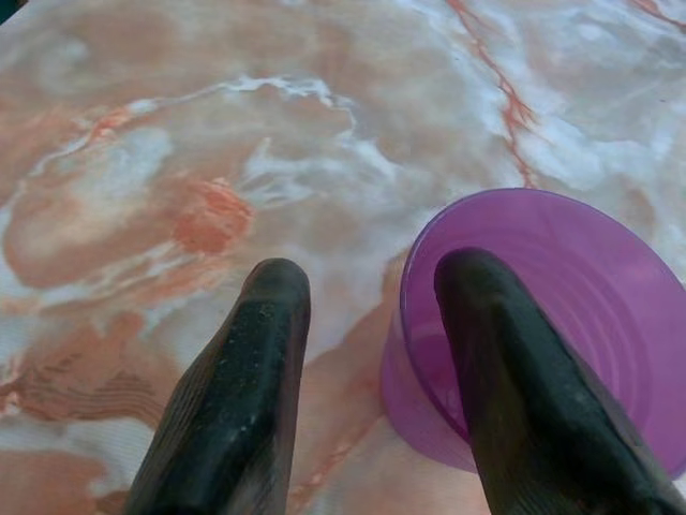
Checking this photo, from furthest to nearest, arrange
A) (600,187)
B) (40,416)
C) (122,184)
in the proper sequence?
(600,187) → (122,184) → (40,416)

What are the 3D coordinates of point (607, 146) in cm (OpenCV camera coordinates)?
(15.8, -6.6, 26.2)

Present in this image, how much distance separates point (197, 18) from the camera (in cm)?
27.6

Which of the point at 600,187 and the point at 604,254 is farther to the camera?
the point at 600,187

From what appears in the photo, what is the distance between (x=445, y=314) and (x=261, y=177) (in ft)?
0.466

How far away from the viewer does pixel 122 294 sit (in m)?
0.173

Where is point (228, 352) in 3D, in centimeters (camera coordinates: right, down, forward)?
(-1.7, 1.4, 6.3)

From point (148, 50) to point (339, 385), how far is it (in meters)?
0.223

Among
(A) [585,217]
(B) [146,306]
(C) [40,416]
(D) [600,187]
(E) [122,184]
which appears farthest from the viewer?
(D) [600,187]

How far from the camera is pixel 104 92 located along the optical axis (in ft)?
0.759

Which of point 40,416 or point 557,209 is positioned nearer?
point 557,209

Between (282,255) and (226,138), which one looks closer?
(282,255)

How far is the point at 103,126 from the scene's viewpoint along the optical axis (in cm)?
21.9

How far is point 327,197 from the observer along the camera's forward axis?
0.691 feet

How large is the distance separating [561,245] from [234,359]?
0.348 ft

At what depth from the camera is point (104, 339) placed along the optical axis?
16.3 centimetres

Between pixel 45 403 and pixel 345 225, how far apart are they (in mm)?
134

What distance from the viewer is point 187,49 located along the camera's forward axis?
25.9 cm

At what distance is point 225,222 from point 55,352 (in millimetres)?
82

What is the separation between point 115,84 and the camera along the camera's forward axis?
236mm

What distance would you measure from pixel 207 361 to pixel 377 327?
12.1cm

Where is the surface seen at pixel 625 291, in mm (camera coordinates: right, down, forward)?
(78, 10, 120)

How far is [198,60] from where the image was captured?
0.255 metres
